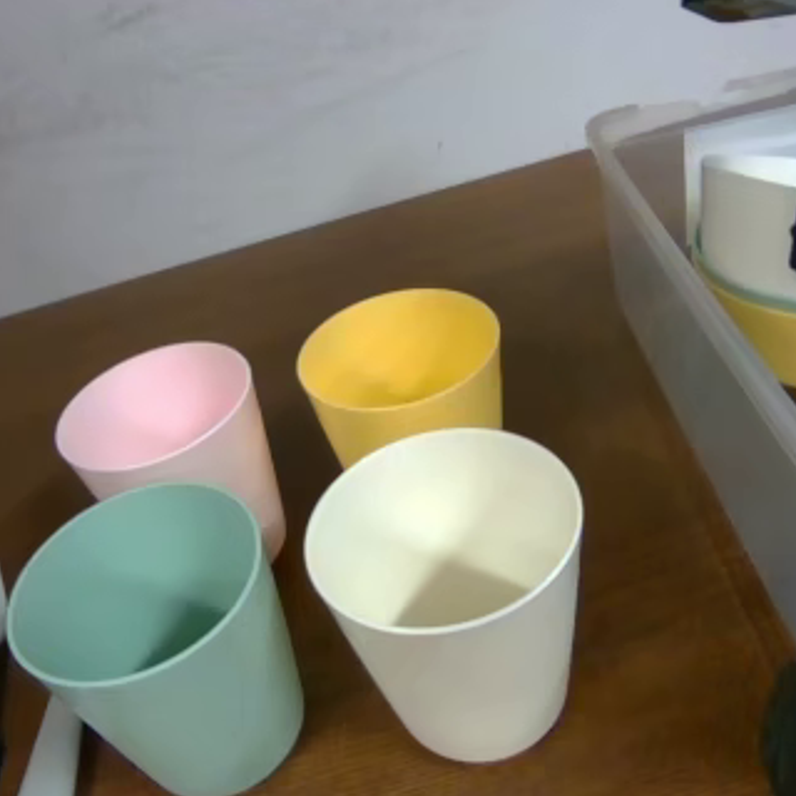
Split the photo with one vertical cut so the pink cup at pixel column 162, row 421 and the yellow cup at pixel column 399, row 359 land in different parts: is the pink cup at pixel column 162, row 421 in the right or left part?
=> Left.
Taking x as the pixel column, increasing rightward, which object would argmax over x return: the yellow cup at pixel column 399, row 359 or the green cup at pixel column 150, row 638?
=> The yellow cup.
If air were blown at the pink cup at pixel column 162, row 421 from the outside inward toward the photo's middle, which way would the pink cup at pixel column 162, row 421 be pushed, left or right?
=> Right.
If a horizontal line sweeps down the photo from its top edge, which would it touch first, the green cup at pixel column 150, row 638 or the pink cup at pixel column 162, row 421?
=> The pink cup.
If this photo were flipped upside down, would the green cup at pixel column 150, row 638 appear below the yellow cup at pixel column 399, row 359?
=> No.
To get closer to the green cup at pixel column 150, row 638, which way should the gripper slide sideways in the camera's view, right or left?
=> Left.
